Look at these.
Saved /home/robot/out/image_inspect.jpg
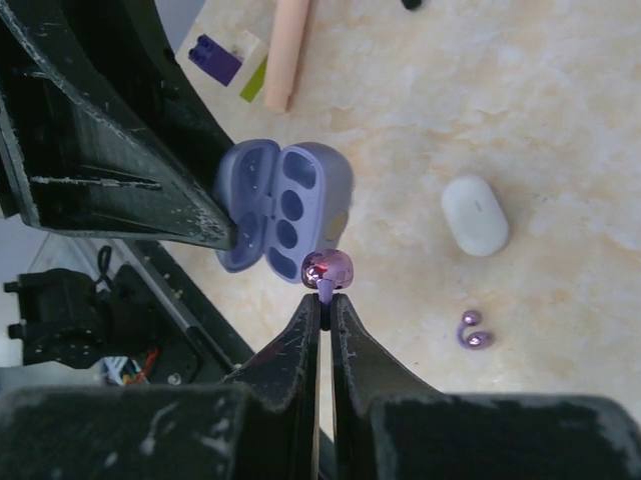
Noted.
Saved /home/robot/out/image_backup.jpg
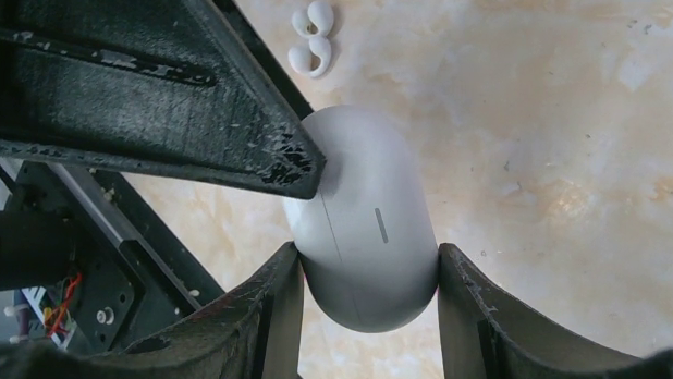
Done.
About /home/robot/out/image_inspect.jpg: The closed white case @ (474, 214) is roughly 1.6in across.
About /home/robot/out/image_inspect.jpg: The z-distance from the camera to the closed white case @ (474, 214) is 12.9in.
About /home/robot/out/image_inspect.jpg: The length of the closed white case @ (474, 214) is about 2.6in.
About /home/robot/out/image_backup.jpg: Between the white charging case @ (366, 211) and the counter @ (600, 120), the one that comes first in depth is the white charging case.
